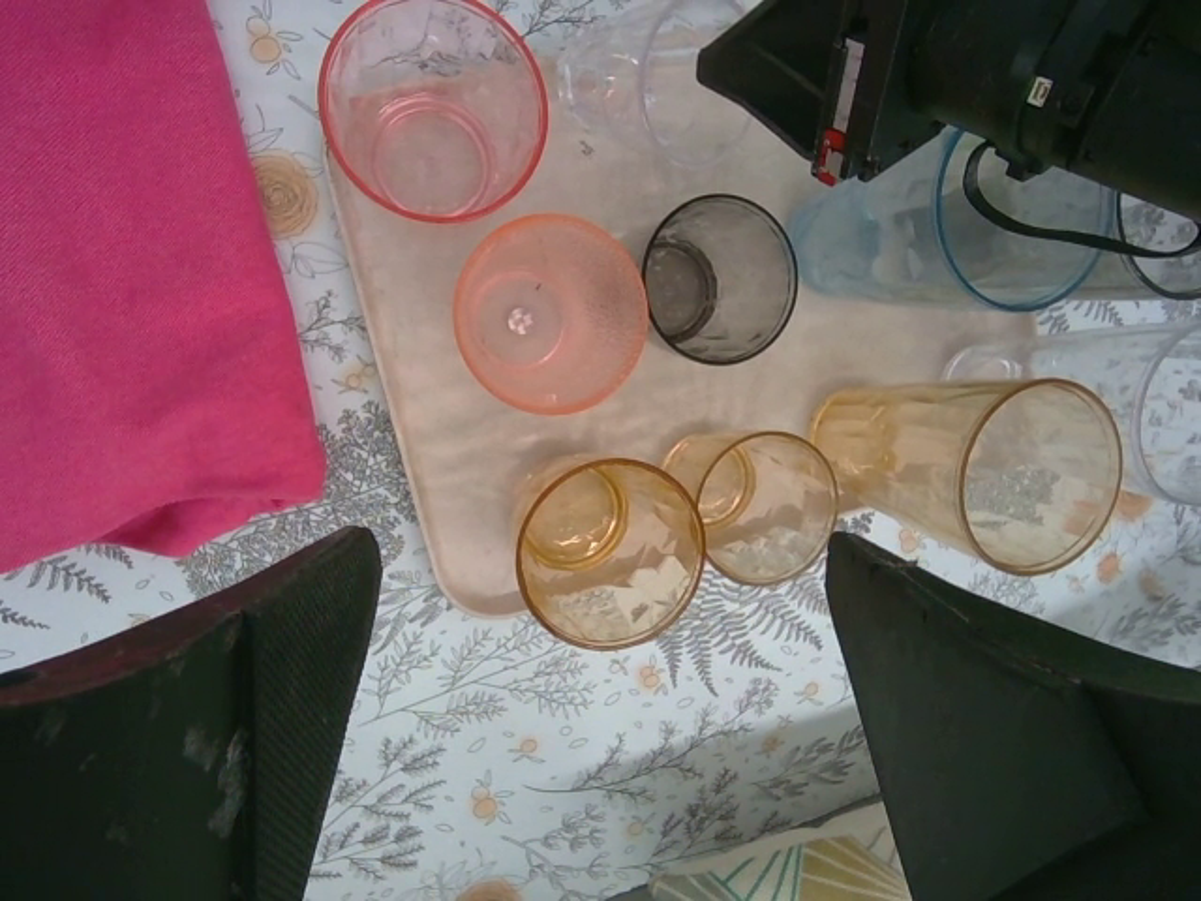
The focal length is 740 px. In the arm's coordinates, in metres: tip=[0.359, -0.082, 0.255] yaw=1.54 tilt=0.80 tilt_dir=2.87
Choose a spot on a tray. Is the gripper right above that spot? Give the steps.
Tray: pixel (470, 445)
Where the gripper would land: (490, 443)
Gap right in the image ≈ -0.011 m
Gap up in the image ≈ -0.001 m
Image right, in the arm's axes = (cos(yaw), sin(yaw)) = (cos(1.54), sin(1.54)) = (0.031, 1.000)
Image up, in the arm's axes = (-sin(yaw), cos(yaw)) = (-1.000, 0.031)
Move = gap right × image right + gap up × image up = -0.011 × (0.031, 1.000) + (-0.001) × (-1.000, 0.031) = (0.001, -0.011) m
New position = tip + move = (0.359, -0.082) + (0.001, -0.011) = (0.360, -0.093) m
Length of the move = √(0.001² + (-0.011)²) = 0.011 m
Lined up (within 0.02 m)? 0.011 < 0.02, so yes
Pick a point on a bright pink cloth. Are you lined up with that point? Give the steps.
Bright pink cloth: pixel (156, 412)
Where the gripper would land: (490, 443)
Gap right in the image ≈ -0.144 m
Gap up in the image ≈ 0.020 m
Image right, in the arm's axes = (cos(yaw), sin(yaw)) = (cos(1.54), sin(1.54)) = (0.031, 1.000)
Image up, in the arm's axes = (-sin(yaw), cos(yaw)) = (-1.000, 0.031)
Move = gap right × image right + gap up × image up = -0.144 × (0.031, 1.000) + 0.020 × (-1.000, 0.031) = (-0.024, -0.143) m
New position = tip + move = (0.359, -0.082) + (-0.024, -0.143) = (0.335, -0.225) m
Length of the move = √((-0.024)² + (-0.143)²) = 0.145 m
Lined up (within 0.02 m)? 0.145 ≥ 0.02, so no
